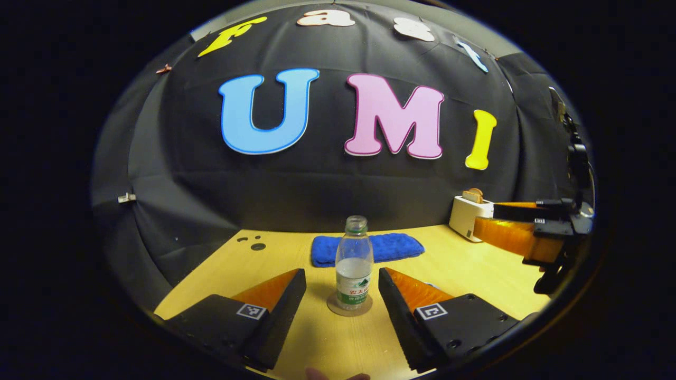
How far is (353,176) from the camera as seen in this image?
1.708ft

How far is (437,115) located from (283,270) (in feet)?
2.392

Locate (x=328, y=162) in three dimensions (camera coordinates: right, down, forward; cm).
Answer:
(-3.9, -10.3, 49.4)

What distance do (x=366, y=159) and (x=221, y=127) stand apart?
48.1 centimetres

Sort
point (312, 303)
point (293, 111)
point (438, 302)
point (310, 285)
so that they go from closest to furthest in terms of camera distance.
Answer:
point (438, 302), point (312, 303), point (310, 285), point (293, 111)

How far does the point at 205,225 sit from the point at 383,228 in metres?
0.725

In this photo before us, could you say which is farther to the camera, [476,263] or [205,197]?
[205,197]

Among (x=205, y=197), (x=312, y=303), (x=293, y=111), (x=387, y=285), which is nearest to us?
(x=387, y=285)

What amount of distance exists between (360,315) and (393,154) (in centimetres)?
50.0

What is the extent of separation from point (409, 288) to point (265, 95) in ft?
1.878

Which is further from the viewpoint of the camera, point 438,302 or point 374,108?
point 374,108

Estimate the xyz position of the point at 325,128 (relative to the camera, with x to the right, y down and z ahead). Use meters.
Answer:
(-0.048, -0.209, 0.452)

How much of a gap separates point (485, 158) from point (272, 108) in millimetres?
850

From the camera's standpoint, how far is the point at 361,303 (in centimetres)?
25.9

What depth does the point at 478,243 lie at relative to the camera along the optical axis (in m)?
0.476

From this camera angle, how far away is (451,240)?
53.0cm

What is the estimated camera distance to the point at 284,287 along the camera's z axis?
104 mm

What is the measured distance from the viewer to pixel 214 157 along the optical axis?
17.16 inches

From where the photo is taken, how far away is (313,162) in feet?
1.605

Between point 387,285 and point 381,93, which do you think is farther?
point 381,93

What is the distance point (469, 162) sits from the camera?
1.778 ft

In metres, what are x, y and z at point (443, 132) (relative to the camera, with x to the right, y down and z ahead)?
(0.359, -0.246, 0.491)

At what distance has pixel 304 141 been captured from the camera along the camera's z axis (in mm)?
459
